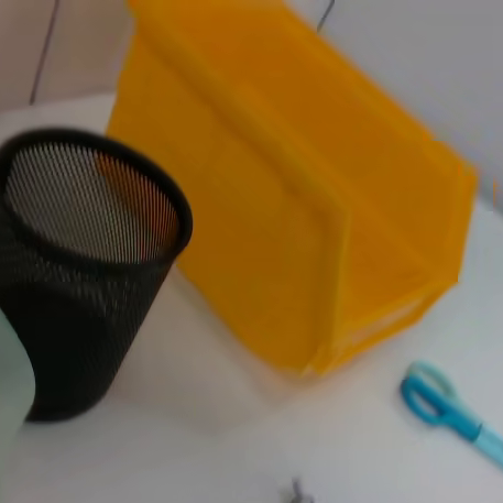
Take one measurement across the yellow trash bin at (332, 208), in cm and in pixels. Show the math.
True size ≈ 23.7 cm
Edges: (128, 56), (423, 312)
Size in pixels = √((423 - 128)² + (312 - 56)²) = 391 px
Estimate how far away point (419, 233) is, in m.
0.421
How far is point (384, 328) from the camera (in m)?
0.400
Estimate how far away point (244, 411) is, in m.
0.360
